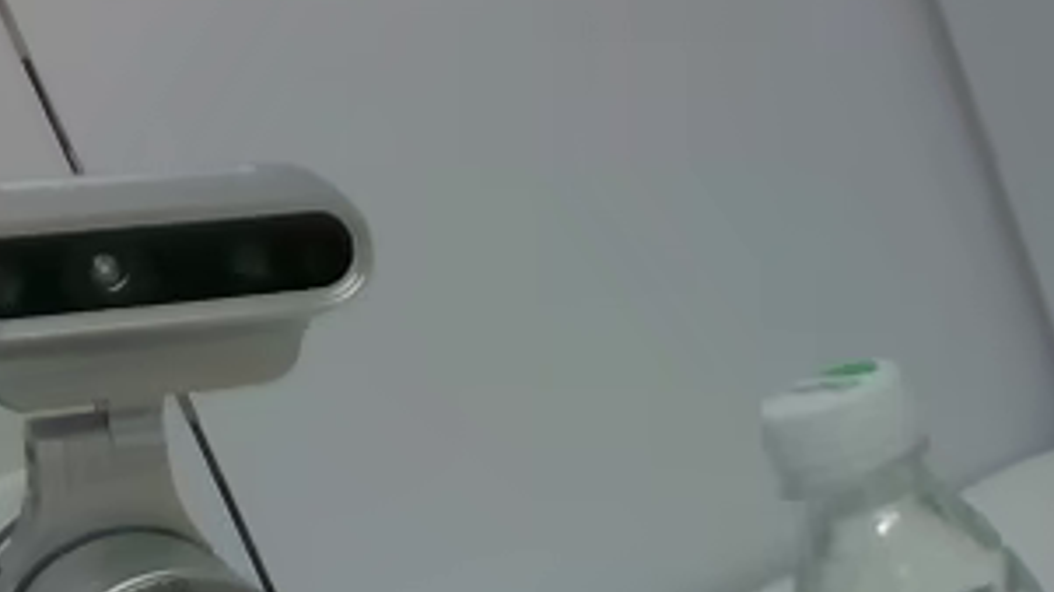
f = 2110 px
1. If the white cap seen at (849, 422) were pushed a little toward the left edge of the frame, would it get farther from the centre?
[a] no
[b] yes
[a] no
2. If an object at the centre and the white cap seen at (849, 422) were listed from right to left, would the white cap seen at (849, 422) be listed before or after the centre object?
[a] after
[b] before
[b] before
